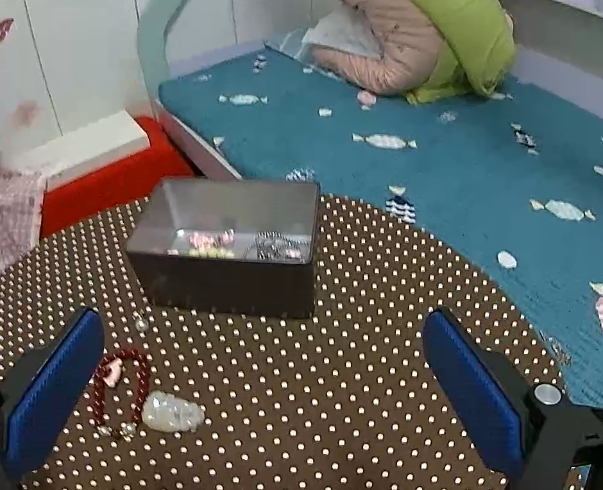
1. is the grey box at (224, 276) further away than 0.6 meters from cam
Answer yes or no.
no
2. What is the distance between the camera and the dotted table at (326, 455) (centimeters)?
23.3 centimeters
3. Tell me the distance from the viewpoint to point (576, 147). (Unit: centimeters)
97.0 centimeters
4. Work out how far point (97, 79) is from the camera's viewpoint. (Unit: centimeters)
123.0 centimeters
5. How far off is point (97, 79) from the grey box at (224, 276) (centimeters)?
133.1 centimeters
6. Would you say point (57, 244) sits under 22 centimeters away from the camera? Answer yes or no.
no
